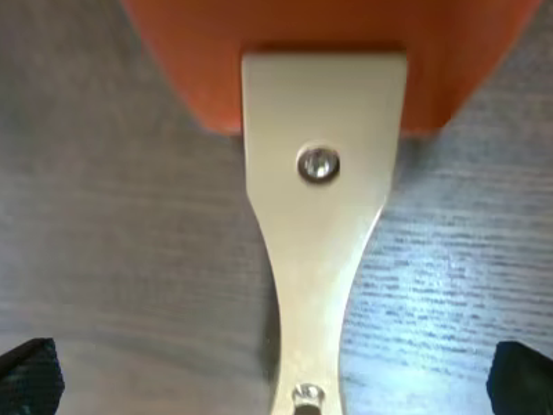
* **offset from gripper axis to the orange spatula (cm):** right by 1.2, up by 6.1
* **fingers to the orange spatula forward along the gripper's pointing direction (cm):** 2.4
